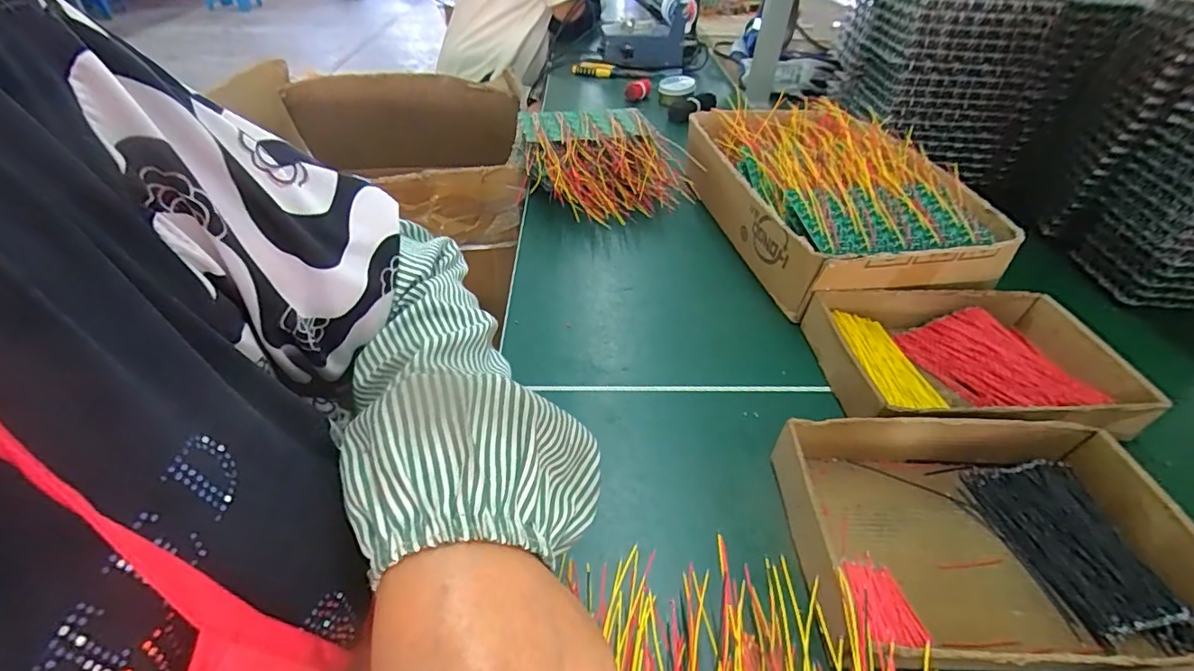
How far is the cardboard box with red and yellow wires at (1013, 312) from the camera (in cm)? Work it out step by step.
Endpoints: (810, 349), (1148, 379)
True size ~ 28.8 cm
Size in pixels = sqrt((1148 - 810)**2 + (379 - 349)**2) = 339 px
Focal length ~ 530 px
Depth = focal length * true size / size in pixels = 530 * 28.8 / 339 = 45.0 cm
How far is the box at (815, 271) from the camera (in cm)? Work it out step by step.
Endpoints: (686, 147), (1023, 242)
True size ~ 40.8 cm
Size in pixels = sqrt((1023 - 686)**2 + (242 - 147)**2) = 350 px
Depth = focal length * true size / size in pixels = 530 * 40.8 / 350 = 61.8 cm
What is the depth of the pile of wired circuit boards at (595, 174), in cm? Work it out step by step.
Endpoints: (528, 179), (688, 179)
True size ~ 21.5 cm
Size in pixels = 688 - 528 = 160 px
Depth = focal length * true size / size in pixels = 530 * 21.5 / 160 = 71.2 cm
